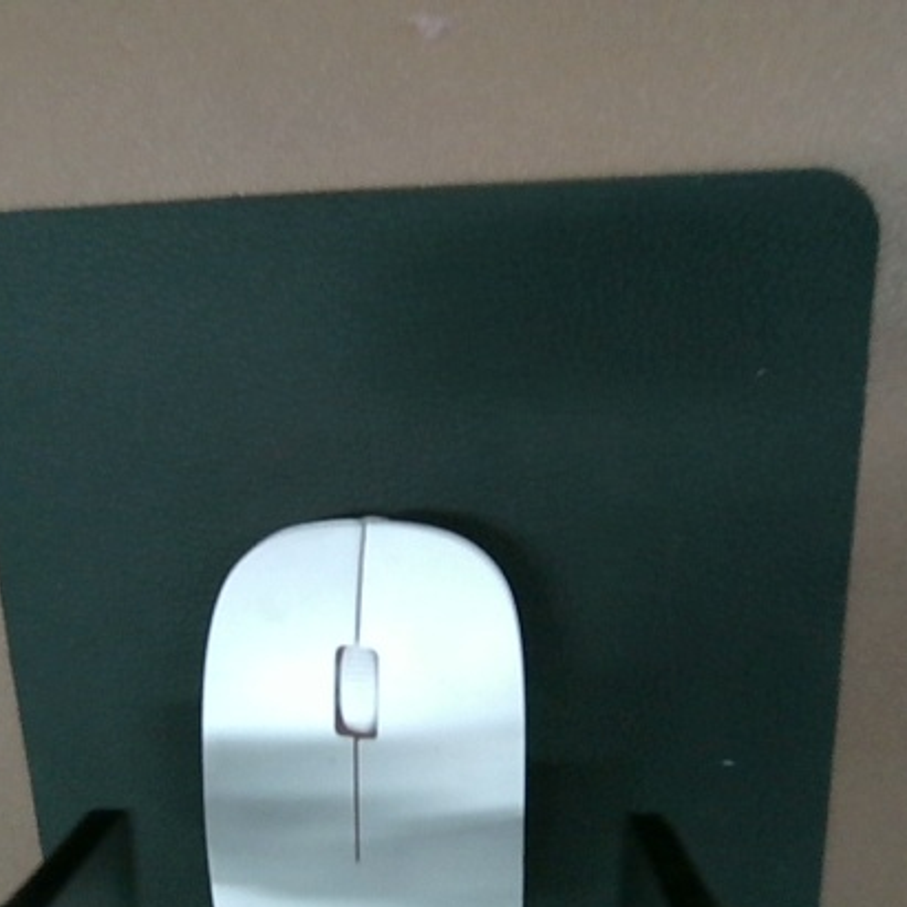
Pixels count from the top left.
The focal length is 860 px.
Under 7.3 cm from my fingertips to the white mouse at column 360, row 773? Yep
